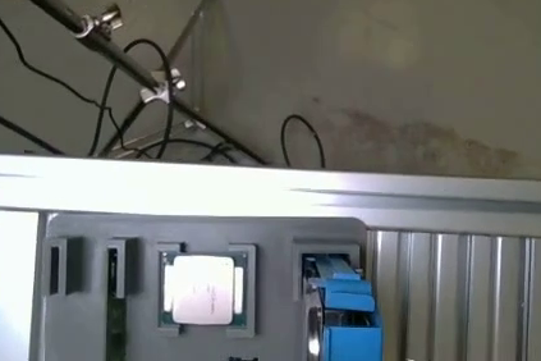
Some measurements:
> How much jaw opening does the square silver processor chip seen at x=201, y=288 require?
A. 0.083 meters
B. 0.048 meters
B
> How far back from the lens is the square silver processor chip seen at x=201, y=288?
A. 0.309 meters
B. 0.122 meters
C. 0.491 meters
D. 0.194 meters
A
